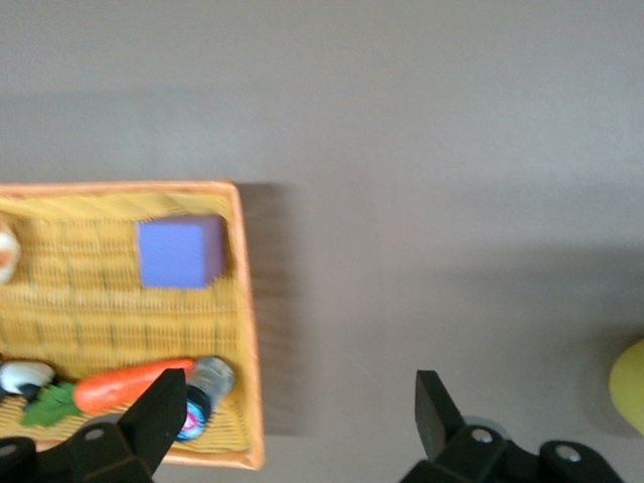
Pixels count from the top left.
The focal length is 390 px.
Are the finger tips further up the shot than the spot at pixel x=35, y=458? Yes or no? Yes.
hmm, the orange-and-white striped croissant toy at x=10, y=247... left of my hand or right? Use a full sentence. Aligning the TCP with the orange-and-white striped croissant toy at x=10, y=247 requires a shift to the left.
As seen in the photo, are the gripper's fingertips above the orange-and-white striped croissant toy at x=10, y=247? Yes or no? No.
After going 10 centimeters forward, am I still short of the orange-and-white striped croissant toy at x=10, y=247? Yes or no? Yes
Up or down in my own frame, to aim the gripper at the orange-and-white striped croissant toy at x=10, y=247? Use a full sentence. For pointing at the orange-and-white striped croissant toy at x=10, y=247, the required vertical shift in the gripper frame is up.
